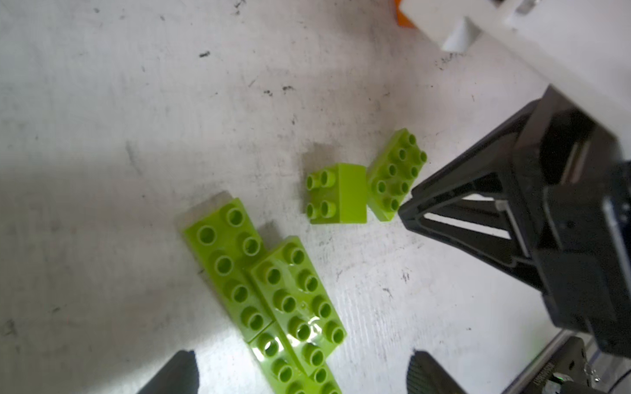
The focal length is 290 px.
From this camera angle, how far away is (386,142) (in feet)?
0.73

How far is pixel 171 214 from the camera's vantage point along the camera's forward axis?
0.14 meters

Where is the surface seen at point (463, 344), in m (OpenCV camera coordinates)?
(0.126, 0.118, 0.251)

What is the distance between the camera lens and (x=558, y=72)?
3.82 inches

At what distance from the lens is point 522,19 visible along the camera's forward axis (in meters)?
0.10

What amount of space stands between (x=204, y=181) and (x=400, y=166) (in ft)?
0.44

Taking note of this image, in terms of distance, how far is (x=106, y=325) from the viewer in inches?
4.75

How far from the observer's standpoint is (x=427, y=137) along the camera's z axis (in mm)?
250

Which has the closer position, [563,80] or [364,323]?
[563,80]

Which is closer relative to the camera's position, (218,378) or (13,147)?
(13,147)

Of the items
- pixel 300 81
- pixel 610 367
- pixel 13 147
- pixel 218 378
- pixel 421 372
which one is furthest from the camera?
pixel 610 367

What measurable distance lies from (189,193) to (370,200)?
0.11 meters

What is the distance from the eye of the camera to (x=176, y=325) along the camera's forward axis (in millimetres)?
136

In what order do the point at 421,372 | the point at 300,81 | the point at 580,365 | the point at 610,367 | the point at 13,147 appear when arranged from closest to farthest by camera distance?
1. the point at 421,372
2. the point at 13,147
3. the point at 300,81
4. the point at 580,365
5. the point at 610,367

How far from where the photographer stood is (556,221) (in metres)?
0.10

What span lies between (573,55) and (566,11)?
13 millimetres

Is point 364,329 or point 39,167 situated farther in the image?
point 364,329

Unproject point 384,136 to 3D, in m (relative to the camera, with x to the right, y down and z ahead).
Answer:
(0.052, -0.043, 0.222)

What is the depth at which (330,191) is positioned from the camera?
0.16 meters

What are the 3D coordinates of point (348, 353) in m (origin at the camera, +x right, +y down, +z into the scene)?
(0.021, 0.095, 0.187)

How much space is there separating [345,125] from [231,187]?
0.298 feet

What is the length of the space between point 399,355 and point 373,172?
0.413ft

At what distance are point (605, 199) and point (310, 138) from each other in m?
0.14
